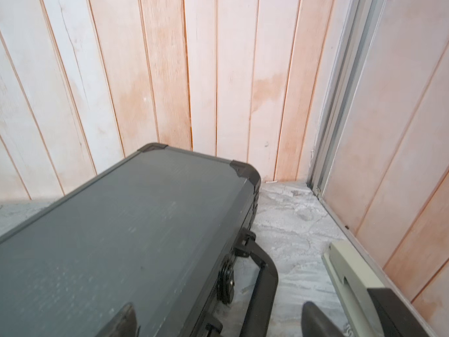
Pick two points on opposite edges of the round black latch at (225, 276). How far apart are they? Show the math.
True size ~ 5.1 cm
Edge pixels: (224, 303), (227, 257)
Apparent size = sqrt((227 - 224)**2 + (303 - 257)**2) = 46 px
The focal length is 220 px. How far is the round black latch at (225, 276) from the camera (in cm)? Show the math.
Depth = focal length * true size / apparent size = 220 * 5.1 / 46 = 24.4 cm
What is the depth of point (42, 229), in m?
0.233
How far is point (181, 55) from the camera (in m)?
0.379
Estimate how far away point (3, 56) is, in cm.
35.3
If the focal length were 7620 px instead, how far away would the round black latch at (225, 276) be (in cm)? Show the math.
Depth = focal length * true size / apparent size = 7620 * 5.1 / 46 = 844.8 cm
